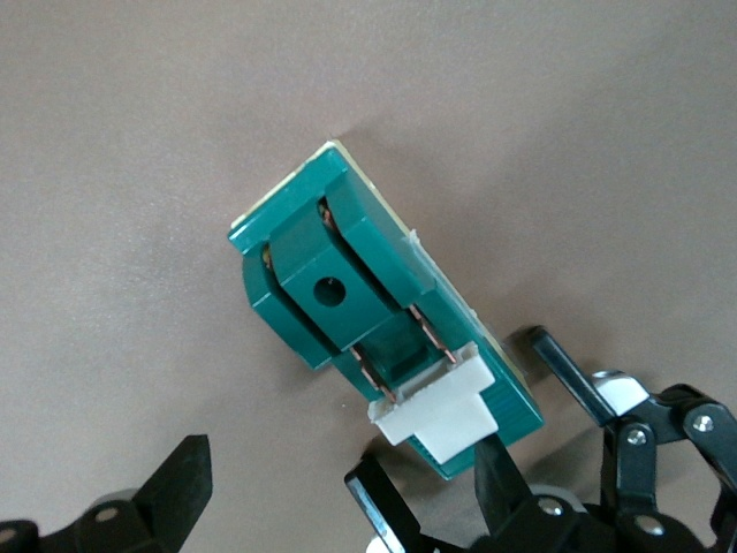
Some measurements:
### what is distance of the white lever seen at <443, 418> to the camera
Roughly 13.2 cm from the viewpoint.

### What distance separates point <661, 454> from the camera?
Roughly 19.0 cm from the viewpoint.

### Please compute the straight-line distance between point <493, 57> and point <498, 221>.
Roughly 5.3 cm in a straight line.

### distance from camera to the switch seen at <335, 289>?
Around 12.0 cm.

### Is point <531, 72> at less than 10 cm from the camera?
nope

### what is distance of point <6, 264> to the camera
16.3 cm, roughly.

